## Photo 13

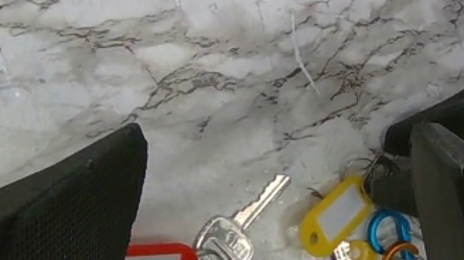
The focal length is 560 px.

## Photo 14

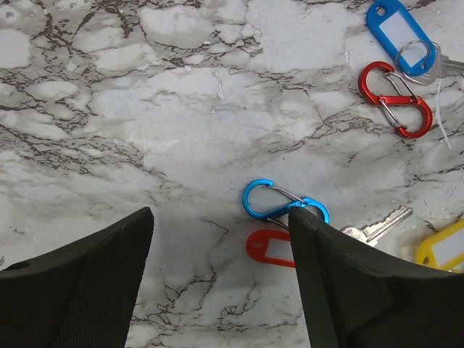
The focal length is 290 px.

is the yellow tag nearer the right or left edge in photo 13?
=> right
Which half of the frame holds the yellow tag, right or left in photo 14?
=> right
